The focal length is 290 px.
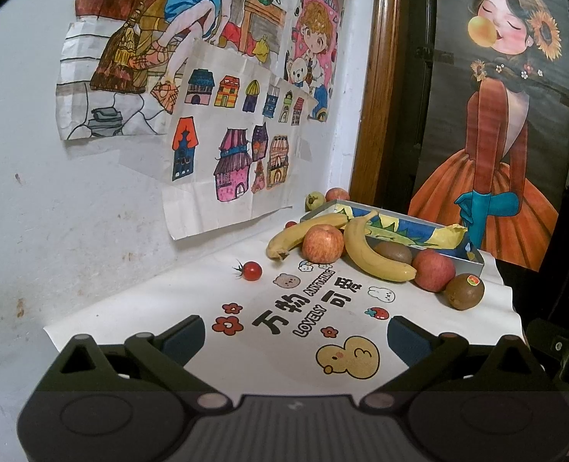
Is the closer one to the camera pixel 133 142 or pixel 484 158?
pixel 133 142

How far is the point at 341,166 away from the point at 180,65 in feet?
2.00

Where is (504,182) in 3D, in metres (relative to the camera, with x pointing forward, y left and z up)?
(0.772, -0.764, 0.186)

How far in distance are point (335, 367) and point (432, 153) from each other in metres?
0.88

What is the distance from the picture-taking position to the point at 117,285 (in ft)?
0.96

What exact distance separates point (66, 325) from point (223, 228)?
11.22 inches

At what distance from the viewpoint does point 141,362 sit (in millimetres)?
71

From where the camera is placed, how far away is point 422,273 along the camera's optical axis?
393mm

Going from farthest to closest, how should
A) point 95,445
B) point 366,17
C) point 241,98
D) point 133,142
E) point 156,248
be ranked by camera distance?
point 366,17
point 241,98
point 156,248
point 133,142
point 95,445

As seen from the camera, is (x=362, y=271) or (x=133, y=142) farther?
(x=362, y=271)

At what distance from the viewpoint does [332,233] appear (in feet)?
1.42

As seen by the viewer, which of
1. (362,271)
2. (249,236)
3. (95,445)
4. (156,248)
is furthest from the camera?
(249,236)

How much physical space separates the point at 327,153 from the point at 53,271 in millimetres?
726

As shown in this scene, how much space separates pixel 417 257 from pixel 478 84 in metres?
0.79

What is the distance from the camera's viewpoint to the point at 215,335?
260mm

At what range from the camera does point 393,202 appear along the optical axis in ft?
3.23

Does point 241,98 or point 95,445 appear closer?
point 95,445

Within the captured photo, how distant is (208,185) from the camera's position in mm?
397

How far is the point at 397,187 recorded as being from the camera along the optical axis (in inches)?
37.86

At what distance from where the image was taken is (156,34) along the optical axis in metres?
0.24

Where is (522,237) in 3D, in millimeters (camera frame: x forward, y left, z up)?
(778, -871, -7)

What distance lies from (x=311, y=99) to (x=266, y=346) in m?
0.52

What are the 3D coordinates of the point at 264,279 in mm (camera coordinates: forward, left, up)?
(381, 28, -65)
